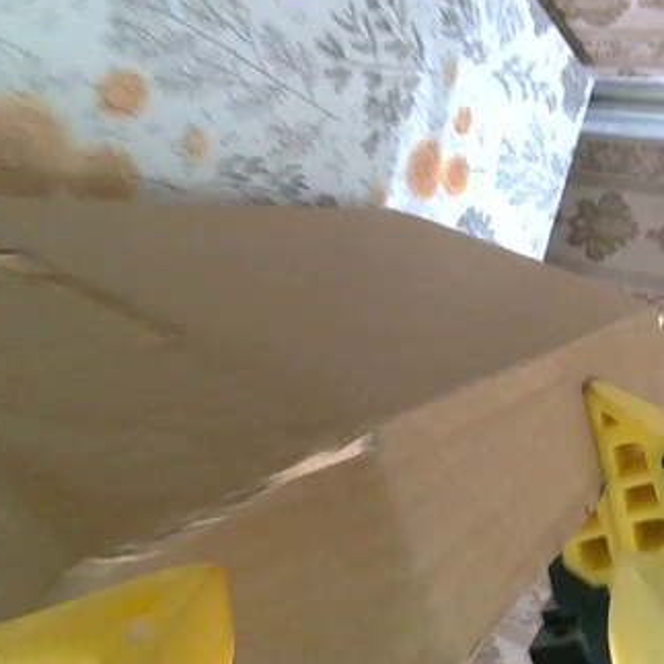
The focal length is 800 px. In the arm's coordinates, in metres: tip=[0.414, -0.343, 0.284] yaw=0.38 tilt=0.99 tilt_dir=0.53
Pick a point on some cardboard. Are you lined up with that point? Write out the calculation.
Cardboard: pixel (19, 406)
Spot straight below the gripper: (154, 483)
Error right in the picture ≈ 0.001 m
Error up in the picture ≈ 0.003 m
Picture right, in the arm's axes = (cos(yaw), sin(yaw)) = (cos(0.38), sin(0.38)) = (0.929, 0.371)
Picture up, in the arm's axes = (-sin(yaw), cos(yaw)) = (-0.371, 0.929)
Move = error right × picture right + error up × picture up = 0.001 × (0.929, 0.371) + 0.003 × (-0.371, 0.929) = (0.000, 0.003) m
Target = tip + move = (0.414, -0.343) + (0.000, 0.003) = (0.414, -0.340) m
Length of the move = √(0.000² + 0.003²) = 0.003 m
Lined up (within 0.02 m)? 0.003 < 0.02, so yes
